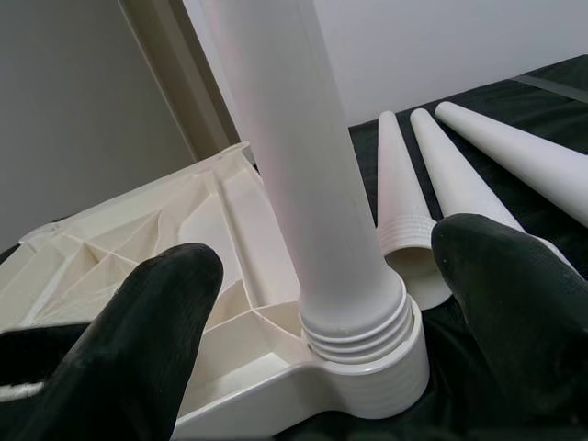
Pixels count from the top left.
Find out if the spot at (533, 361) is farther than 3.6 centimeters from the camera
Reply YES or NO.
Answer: YES
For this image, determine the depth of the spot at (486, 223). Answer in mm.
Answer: 89 millimeters
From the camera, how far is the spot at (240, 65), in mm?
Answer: 119 millimeters
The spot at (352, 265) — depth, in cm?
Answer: 14 centimeters
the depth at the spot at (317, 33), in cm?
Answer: 12 centimeters
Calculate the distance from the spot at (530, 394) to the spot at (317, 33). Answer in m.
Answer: 0.11 meters
